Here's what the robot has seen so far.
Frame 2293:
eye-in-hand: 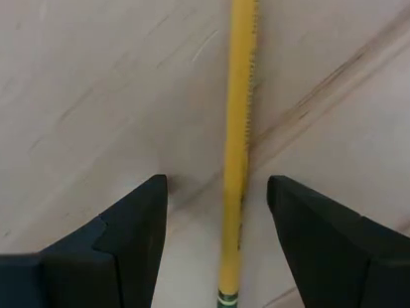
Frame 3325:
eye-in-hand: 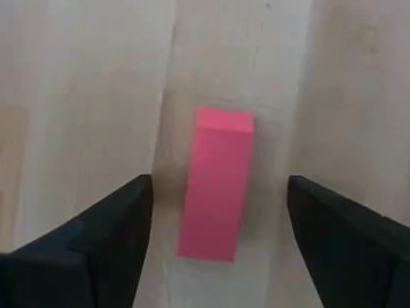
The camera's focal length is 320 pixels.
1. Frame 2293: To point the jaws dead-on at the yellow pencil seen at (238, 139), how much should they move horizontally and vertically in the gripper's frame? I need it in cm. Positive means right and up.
0.4, 2.0
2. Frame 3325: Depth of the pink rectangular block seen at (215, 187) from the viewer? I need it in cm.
10.2
